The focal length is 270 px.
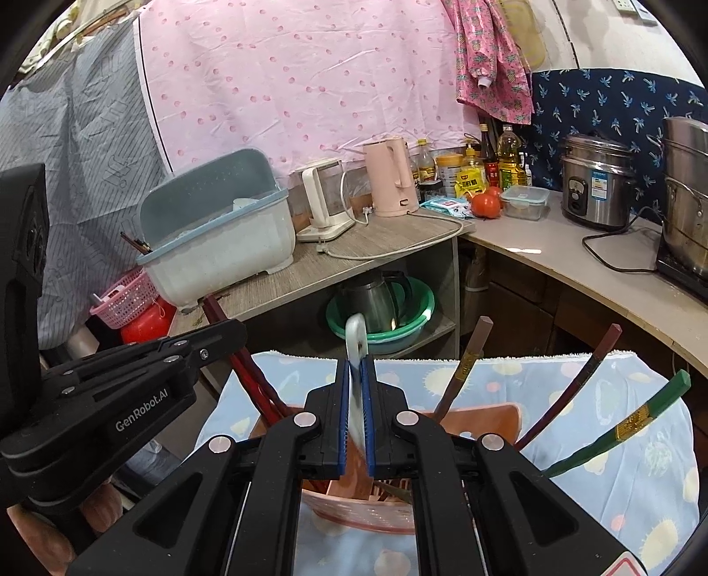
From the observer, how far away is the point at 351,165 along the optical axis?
0.84 m

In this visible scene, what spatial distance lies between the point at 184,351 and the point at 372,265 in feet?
1.66

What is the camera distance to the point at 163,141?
56.6 centimetres

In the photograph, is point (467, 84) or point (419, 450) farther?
point (467, 84)

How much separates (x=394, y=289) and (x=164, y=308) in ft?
2.24

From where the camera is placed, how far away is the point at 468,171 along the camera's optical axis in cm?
78.7

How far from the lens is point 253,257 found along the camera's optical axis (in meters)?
0.60

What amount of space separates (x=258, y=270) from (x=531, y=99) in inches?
45.08

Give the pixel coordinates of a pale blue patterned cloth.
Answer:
(620, 465)

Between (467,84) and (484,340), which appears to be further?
(467,84)

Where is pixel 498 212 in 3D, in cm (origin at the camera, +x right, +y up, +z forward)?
(41.7, 25.0, 70.2)

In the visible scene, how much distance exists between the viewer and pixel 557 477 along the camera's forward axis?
0.18 meters

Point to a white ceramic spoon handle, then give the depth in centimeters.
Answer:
(355, 343), 11.7 centimeters

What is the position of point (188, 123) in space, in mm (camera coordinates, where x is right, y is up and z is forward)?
(-499, 519, 580)

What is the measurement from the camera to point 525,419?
0.796 ft

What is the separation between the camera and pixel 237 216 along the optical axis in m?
0.52

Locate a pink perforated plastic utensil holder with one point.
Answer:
[367,510]

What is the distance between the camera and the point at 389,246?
62.8cm

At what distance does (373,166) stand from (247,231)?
17.06 inches

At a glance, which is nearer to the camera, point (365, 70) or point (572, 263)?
point (572, 263)
